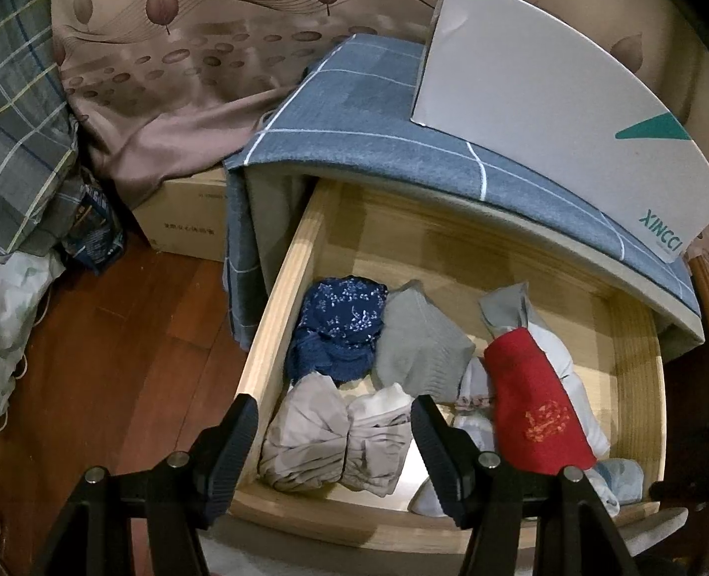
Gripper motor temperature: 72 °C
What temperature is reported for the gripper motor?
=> 72 °C
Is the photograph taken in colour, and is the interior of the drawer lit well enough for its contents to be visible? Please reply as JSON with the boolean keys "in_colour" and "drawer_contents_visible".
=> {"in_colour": true, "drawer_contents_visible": true}
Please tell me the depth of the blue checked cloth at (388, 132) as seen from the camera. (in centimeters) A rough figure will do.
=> Depth: 17 centimetres.
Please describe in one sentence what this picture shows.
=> An open wooden drawer holding several folded or rolled pieces of fabric is seen from above, with black gripper fingers in the foreground and a white box resting on a blue cloth over the drawer.
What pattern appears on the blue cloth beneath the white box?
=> A grid of white lines
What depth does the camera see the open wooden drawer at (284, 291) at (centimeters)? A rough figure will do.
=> I'd say 18 centimetres.
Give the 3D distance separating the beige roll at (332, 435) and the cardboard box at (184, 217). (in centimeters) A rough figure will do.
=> They're about 51 centimetres apart.
